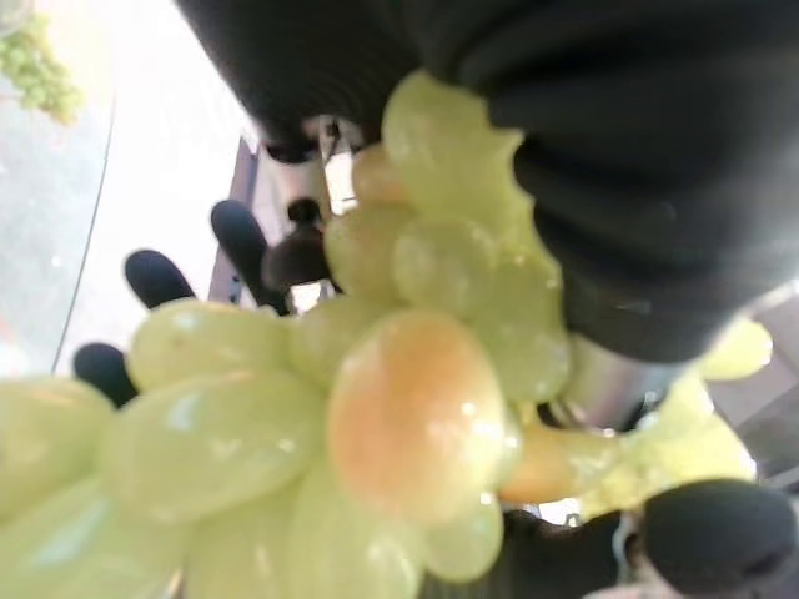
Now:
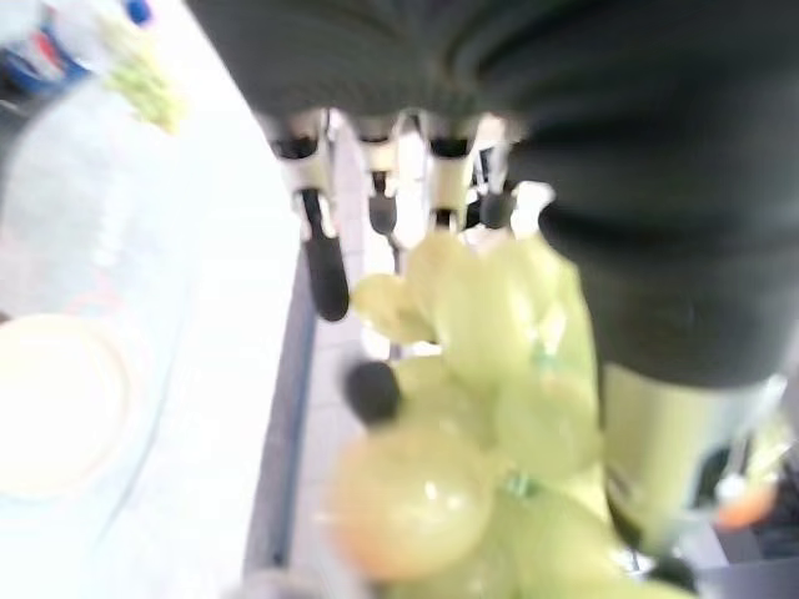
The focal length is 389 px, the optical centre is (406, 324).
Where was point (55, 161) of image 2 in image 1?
out of view
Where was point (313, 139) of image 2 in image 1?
on the gripper
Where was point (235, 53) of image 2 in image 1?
on the gripper
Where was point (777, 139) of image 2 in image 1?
on the gripper
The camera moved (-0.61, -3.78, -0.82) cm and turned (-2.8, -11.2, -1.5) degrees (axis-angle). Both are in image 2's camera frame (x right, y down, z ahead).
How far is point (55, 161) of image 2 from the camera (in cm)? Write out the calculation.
Same point in image 1: out of view, so can't triangulate
Estimated depth: about 49.2 cm
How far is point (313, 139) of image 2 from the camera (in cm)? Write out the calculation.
Same point in image 1: it moves with the camera, so can't triangulate
Estimated depth: about 10.4 cm
